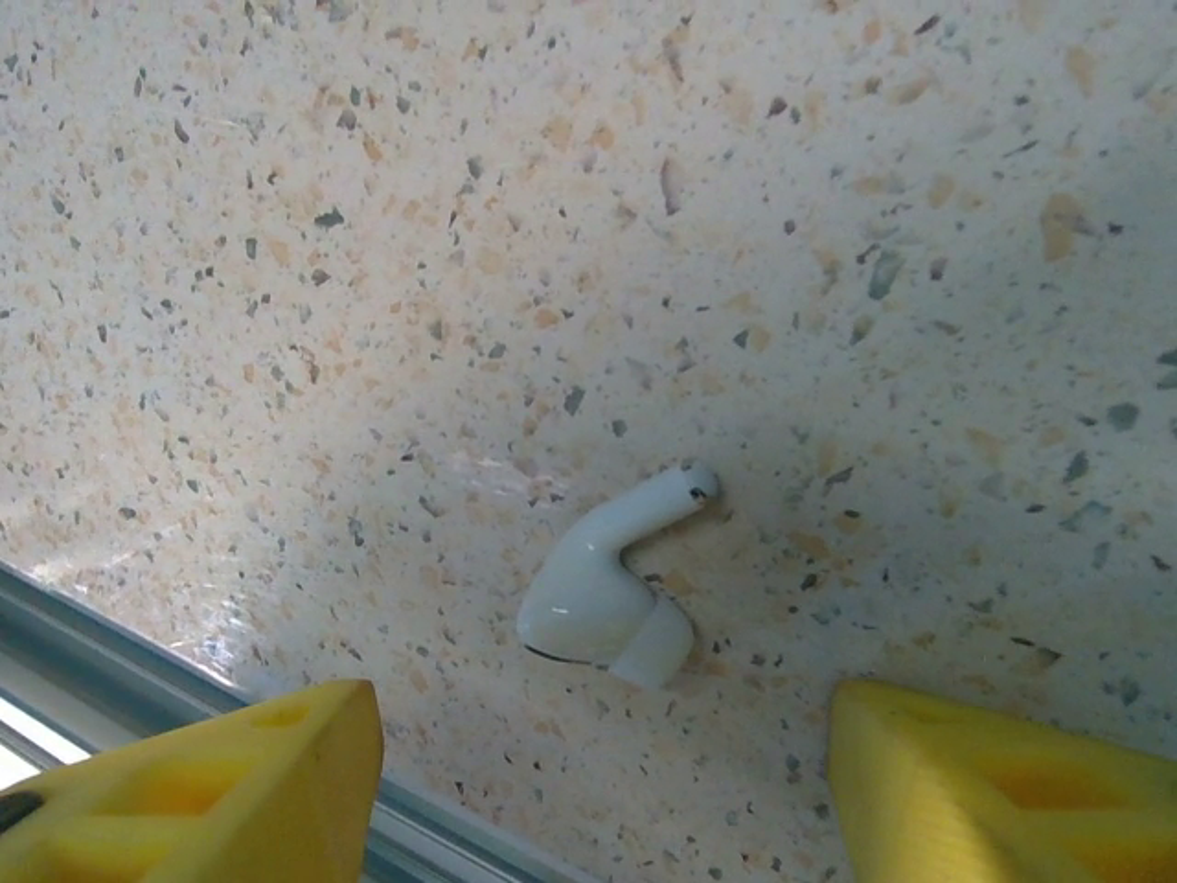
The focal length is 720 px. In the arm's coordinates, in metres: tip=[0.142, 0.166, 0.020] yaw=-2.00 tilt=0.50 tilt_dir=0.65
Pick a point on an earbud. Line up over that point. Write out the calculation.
Earbud: pixel (585, 611)
Spot straight below the gripper: (624, 688)
Error right in the picture ≈ -0.006 m
Error up in the picture ≈ 0.011 m
Picture right, in the arm's axes = (cos(yaw), sin(yaw)) = (cos(-2.00), sin(-2.00)) = (-0.416, -0.909)
Picture up, in the arm's axes = (-sin(yaw), cos(yaw)) = (0.909, -0.416)
Move = error right × picture right + error up × picture up = -0.006 × (-0.416, -0.909) + 0.011 × (0.909, -0.416) = (0.012, 0.001) m
Goal = tip + move = (0.142, 0.166) + (0.012, 0.001) = (0.154, 0.167) m
Length of the move = √(0.012² + 0.001²) = 0.012 m
Lined up before the move (within 0.02 m)? 0.012 < 0.02, so yes
